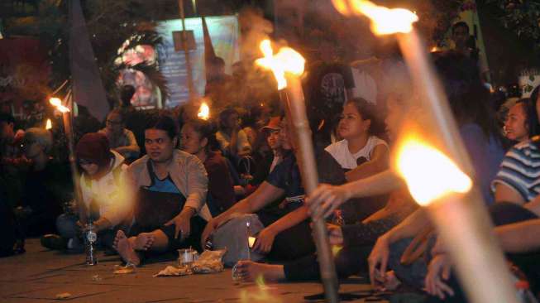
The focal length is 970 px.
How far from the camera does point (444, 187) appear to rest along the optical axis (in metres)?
2.10

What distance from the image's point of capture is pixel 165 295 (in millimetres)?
6922

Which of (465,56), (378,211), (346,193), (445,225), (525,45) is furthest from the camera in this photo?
(525,45)

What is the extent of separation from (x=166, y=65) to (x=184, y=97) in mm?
1111

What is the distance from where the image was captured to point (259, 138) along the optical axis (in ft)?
40.7

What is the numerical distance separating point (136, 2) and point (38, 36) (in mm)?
4245

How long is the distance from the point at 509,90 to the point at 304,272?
212 inches

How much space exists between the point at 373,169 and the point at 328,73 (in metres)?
2.47

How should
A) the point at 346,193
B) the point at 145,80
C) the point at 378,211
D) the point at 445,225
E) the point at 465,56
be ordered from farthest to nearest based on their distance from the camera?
the point at 145,80
the point at 378,211
the point at 465,56
the point at 346,193
the point at 445,225

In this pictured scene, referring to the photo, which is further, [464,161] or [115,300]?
[115,300]

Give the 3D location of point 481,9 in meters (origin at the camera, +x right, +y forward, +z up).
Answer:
(2.52, 11.60, 1.69)

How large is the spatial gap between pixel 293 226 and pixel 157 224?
2.22 m

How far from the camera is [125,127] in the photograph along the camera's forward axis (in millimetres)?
14016

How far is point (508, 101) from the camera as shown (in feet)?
31.6

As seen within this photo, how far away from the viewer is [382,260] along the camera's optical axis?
15.4ft

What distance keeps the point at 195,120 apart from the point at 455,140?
842cm

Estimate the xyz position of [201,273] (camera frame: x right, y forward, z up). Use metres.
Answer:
(-0.57, 8.14, -1.02)

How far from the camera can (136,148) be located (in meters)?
12.9

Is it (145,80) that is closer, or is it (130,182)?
(130,182)

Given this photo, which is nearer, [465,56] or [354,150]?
[465,56]

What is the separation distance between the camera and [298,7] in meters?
14.0

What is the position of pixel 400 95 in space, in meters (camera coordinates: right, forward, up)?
(0.73, 5.42, 0.31)

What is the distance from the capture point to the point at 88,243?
9.39m
